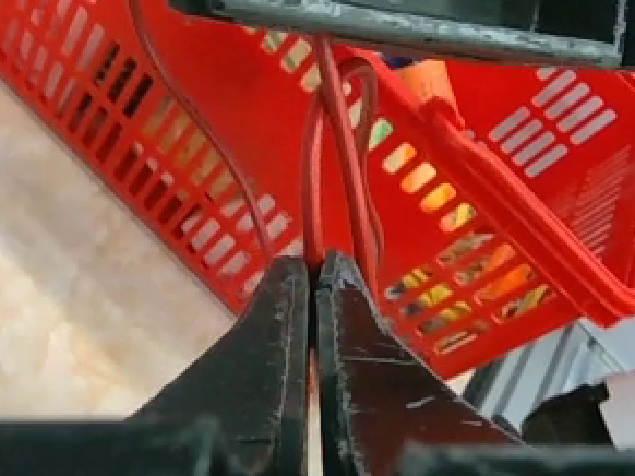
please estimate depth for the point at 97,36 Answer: around 53.8 centimeters
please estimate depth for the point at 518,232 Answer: around 45.1 centimeters
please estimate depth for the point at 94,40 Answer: around 54.1 centimeters
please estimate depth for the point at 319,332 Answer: around 11.0 centimeters
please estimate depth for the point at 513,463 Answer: around 3.4 centimeters
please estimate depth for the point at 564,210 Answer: around 67.4 centimeters
